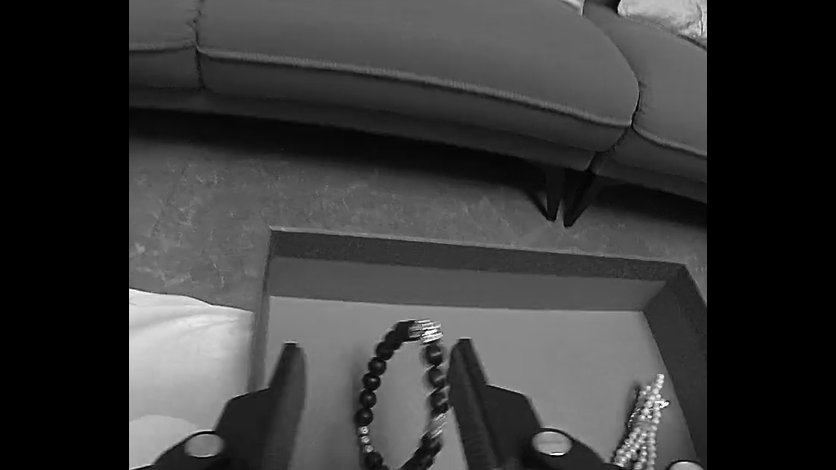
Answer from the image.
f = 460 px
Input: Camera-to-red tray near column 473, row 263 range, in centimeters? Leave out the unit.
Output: 22.2
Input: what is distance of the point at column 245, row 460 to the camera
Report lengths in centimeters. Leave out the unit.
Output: 7.3
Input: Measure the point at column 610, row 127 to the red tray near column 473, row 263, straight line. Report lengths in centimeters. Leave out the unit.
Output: 61.0
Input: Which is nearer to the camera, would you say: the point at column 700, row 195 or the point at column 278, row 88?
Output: point at column 278, row 88
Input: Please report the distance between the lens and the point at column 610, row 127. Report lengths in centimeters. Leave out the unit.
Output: 71.8
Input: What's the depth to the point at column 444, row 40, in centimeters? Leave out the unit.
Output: 62.6
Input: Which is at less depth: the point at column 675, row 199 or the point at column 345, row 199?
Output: point at column 345, row 199
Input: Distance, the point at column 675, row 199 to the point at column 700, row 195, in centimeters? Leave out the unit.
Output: 36.8
